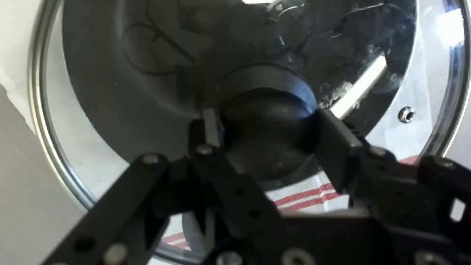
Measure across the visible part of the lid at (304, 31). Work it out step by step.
Real span ≈ 24.0 cm
Opposite edges: (31, 74), (465, 7)
Span in pixels = √((465 − 31)² + (74 − 7)²) = 439 px
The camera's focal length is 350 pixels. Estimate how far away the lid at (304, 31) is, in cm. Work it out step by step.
Distance = focal length × real span ÷ span in pixels = 350 × 24.0 ÷ 439 = 19.1 cm
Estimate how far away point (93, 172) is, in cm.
39.9
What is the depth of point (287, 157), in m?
0.159
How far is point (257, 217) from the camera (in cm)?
8.7
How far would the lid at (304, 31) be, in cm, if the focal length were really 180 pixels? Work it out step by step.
Distance = focal length × real span ÷ span in pixels = 180 × 24.0 ÷ 439 = 9.8 cm
